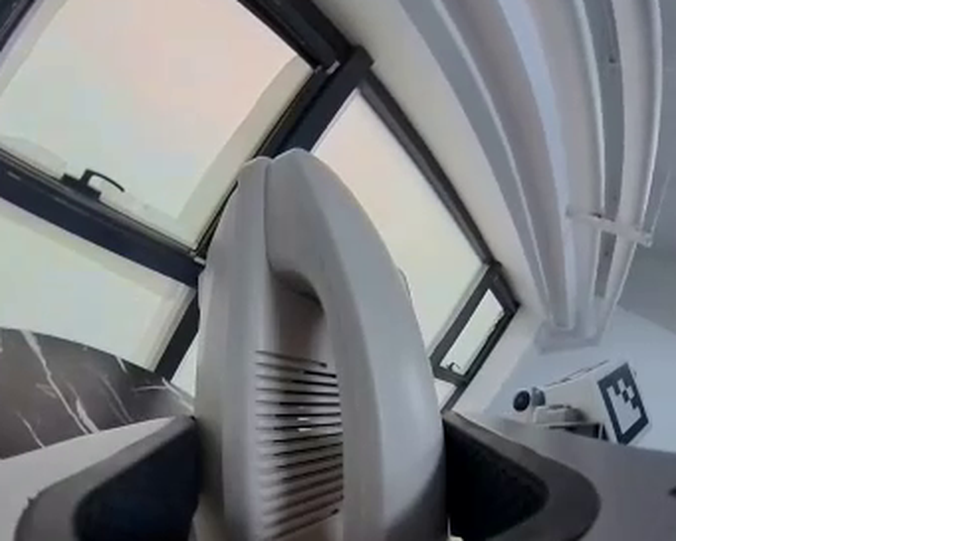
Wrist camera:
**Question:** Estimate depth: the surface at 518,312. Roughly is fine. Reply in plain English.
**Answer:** Maybe 255 centimeters.

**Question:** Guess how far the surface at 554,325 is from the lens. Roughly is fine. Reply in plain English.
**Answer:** 304 centimeters or so.

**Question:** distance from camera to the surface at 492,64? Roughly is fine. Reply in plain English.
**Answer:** The depth is 88 centimeters.

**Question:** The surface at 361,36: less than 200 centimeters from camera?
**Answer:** yes

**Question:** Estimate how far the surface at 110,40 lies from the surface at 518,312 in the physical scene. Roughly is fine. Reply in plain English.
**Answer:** The distance is about 318 centimeters.

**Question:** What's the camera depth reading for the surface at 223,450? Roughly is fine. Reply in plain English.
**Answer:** The camera is 8 centimeters from the surface at 223,450.

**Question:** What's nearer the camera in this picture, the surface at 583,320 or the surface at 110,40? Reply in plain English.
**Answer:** Looks like the surface at 110,40.

